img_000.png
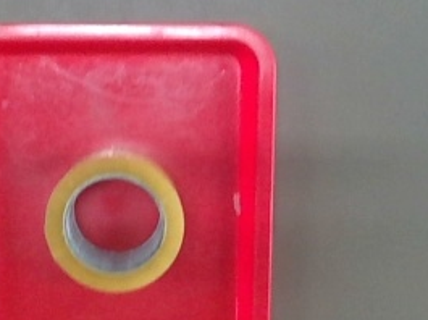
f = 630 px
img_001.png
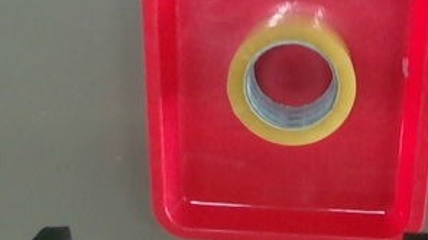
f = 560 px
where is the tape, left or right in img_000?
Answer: left
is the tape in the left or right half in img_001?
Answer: right
